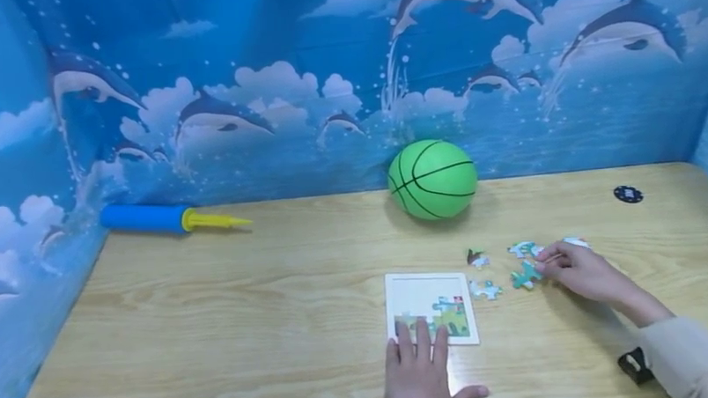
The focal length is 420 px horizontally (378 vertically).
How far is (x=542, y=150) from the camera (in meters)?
0.700

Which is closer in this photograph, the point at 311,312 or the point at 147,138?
the point at 311,312

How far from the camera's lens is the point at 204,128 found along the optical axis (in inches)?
24.60

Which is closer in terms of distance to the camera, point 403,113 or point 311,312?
point 311,312

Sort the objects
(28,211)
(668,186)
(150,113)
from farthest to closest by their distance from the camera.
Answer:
(668,186)
(150,113)
(28,211)

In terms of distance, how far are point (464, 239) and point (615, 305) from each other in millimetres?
212

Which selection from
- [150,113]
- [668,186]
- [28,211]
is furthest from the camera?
[668,186]

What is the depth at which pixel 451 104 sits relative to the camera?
0.639 metres

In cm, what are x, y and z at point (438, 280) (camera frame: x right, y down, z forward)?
(11.5, 12.4, 59.1)

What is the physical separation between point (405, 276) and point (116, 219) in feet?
1.694

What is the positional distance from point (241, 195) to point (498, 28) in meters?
0.499

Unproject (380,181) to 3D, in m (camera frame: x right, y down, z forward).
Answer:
(0.046, -0.034, 0.740)

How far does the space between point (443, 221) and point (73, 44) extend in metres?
0.618

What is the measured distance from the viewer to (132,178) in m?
0.708

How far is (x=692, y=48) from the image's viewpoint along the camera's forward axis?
59.7 cm

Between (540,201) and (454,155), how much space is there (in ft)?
0.593

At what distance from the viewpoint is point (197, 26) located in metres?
0.536

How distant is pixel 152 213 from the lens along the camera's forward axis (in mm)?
733

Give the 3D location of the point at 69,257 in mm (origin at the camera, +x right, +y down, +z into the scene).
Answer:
(-426, 98, 604)

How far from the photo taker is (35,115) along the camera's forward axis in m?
0.497

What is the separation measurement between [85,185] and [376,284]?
1.558 feet

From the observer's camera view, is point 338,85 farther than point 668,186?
No

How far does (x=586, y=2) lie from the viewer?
0.553 metres
